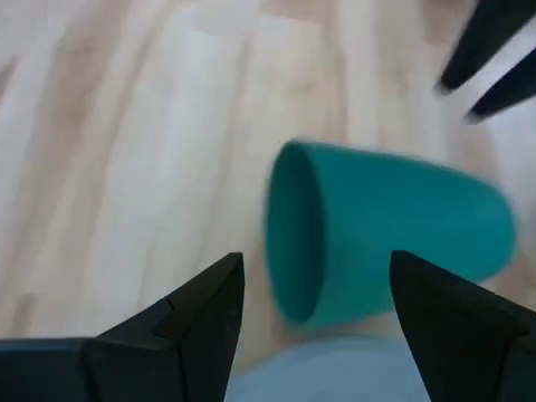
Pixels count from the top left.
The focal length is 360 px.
Operator: Measure the teal cup for me, longest side. No need to be exact.
Robot: 108 millimetres
Operator: Jaw opening for the teal cup? No need to be exact.
Robot: 66 millimetres
Operator: please estimate depth for the teal cup
No need to be exact.
Robot: 130 millimetres
